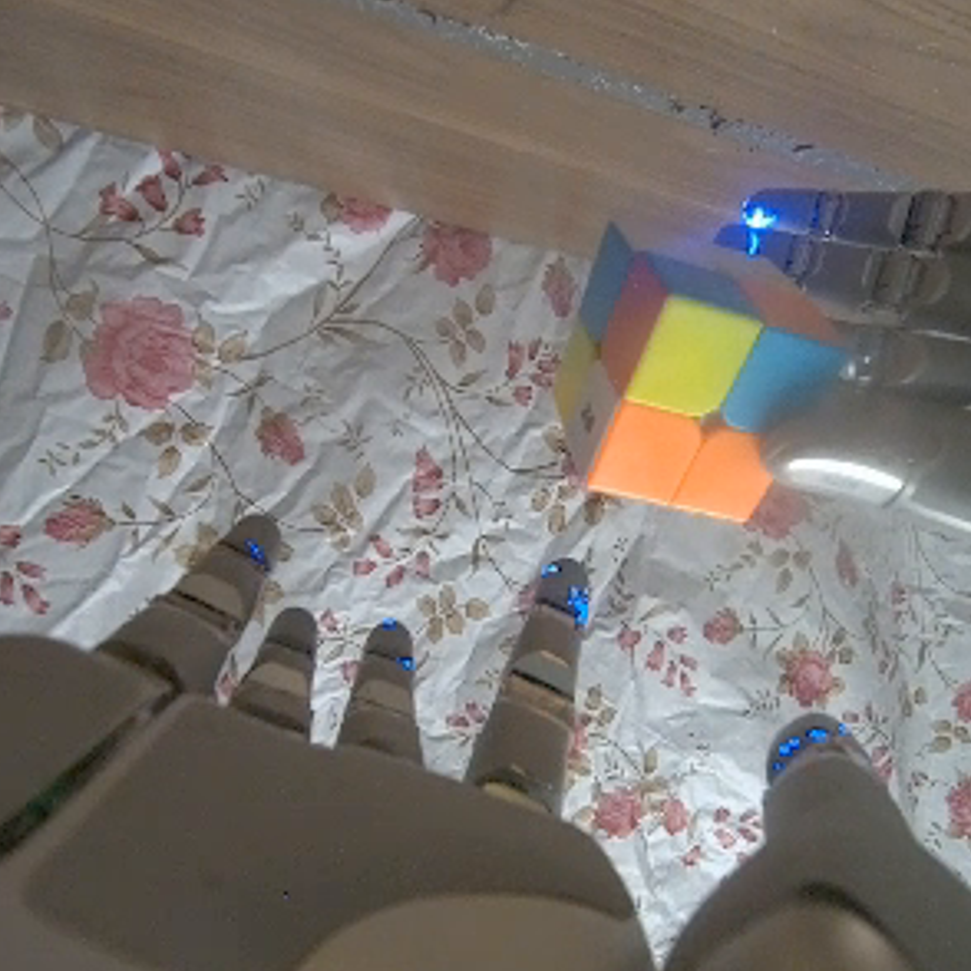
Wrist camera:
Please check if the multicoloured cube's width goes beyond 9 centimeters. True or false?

false

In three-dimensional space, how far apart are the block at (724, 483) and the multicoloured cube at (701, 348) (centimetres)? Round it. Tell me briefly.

Roughly 4 centimeters.

